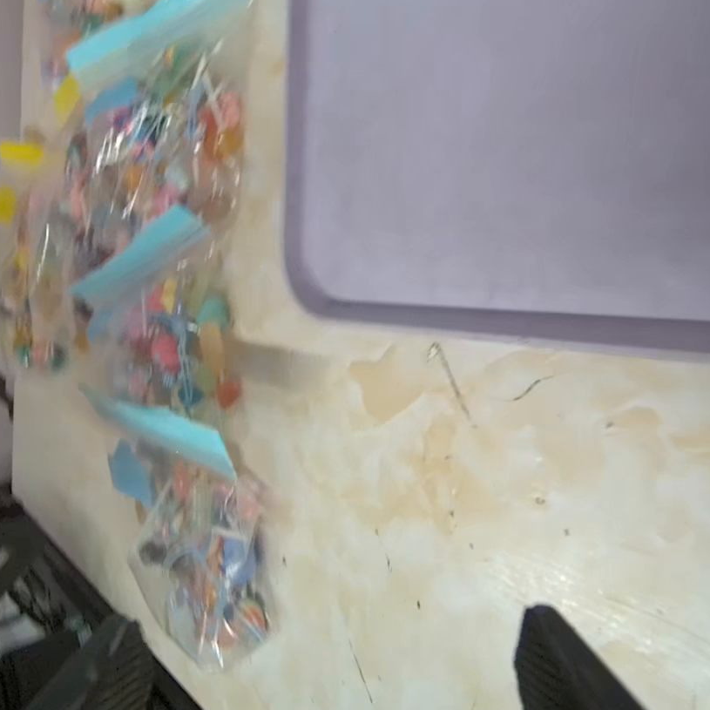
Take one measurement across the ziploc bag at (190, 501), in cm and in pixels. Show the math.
Real size ≈ 14.5 cm
Edge pixels: (167, 411), (233, 662)
Size in the image = √((233 − 167)² + (662 − 411)²) = 260 px
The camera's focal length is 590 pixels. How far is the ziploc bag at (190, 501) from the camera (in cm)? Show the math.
Depth = focal length × real size / size in the image = 590 × 14.5 / 260 = 32.9 cm
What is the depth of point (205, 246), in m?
0.348
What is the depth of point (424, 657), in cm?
24.7
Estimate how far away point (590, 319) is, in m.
0.194
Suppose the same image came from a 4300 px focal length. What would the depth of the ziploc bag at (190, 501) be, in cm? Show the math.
Depth = focal length × real size / size in the image = 4300 × 14.5 / 260 = 239.8 cm
